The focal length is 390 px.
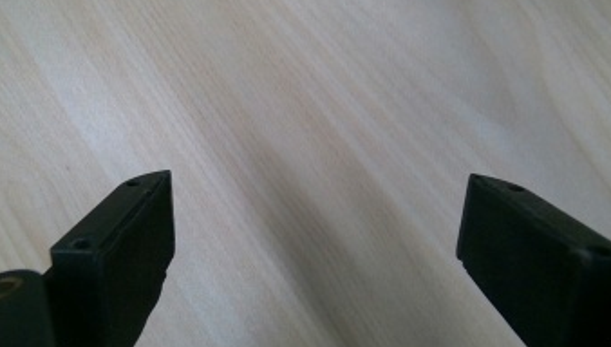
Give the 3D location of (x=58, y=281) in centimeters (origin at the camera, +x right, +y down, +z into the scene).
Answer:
(-4.0, 1.8, 6.2)

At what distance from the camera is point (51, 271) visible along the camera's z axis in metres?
0.063

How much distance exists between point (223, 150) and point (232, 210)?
22 millimetres

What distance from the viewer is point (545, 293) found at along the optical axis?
72mm

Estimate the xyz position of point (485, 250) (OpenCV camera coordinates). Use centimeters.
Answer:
(3.8, 1.6, 8.7)

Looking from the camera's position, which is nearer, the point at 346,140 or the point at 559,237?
the point at 559,237

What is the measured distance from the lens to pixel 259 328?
0.140 m

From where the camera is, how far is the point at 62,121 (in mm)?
146

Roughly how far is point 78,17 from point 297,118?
0.318 feet

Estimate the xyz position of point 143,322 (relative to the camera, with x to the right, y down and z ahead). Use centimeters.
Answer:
(-3.3, 3.1, 7.9)

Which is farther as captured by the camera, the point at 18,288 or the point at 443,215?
the point at 443,215

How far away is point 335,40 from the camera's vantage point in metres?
0.145

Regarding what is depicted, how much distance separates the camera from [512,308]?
0.080m

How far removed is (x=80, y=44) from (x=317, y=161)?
10.4 cm

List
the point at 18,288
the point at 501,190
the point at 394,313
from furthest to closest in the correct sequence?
the point at 394,313, the point at 501,190, the point at 18,288

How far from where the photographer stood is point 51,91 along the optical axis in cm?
14.7

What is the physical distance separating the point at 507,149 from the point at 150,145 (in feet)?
0.420

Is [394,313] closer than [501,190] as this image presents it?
No

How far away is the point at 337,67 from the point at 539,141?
74 mm

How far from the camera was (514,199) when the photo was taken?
3.15 inches

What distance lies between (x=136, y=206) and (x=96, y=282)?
0.062 feet

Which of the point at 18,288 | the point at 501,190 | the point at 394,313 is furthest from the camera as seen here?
the point at 394,313

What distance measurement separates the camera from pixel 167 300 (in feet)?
0.465
